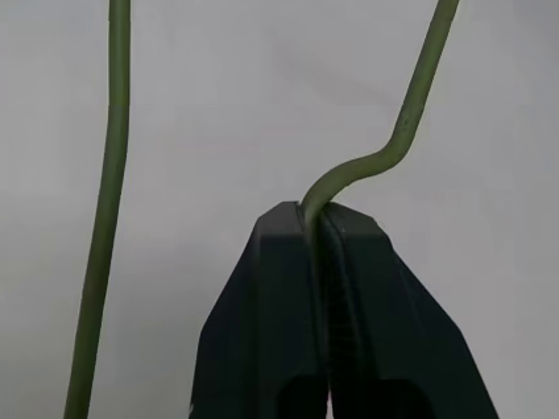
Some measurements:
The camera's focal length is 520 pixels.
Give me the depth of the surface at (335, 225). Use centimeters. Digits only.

8

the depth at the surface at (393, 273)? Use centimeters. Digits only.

7

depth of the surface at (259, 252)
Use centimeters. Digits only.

7

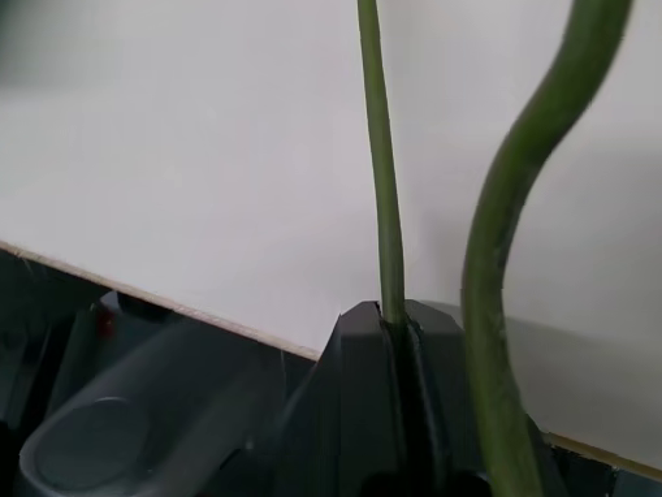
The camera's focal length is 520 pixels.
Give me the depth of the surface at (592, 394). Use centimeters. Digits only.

9

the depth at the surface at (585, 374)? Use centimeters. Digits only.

9

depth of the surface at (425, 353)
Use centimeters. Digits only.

7

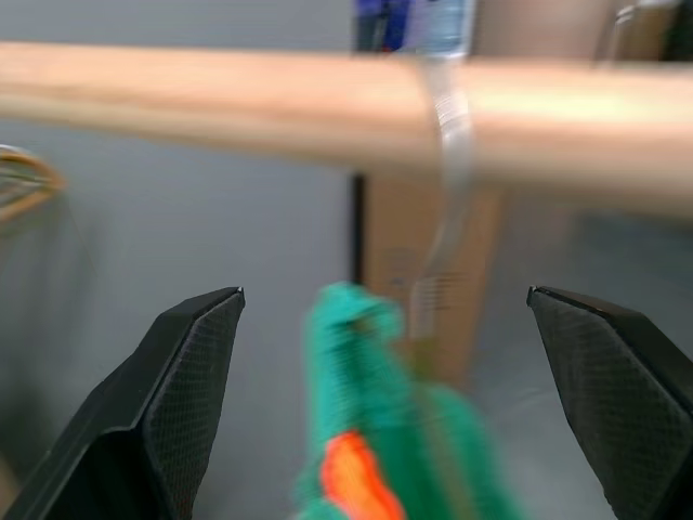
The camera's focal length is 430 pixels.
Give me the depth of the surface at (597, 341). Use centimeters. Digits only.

8

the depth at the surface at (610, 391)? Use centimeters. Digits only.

8

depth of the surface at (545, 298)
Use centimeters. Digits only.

10

